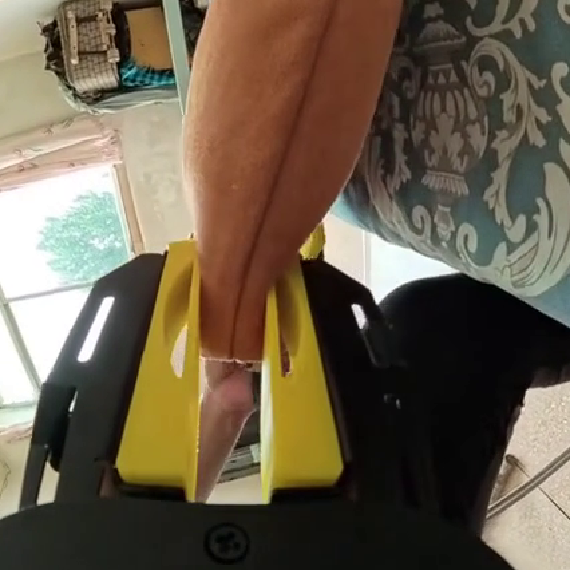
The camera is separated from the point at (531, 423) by 0.9m.
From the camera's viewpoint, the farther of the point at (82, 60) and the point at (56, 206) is the point at (56, 206).
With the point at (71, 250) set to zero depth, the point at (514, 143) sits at -3.3m.
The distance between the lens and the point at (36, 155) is 2.8m.
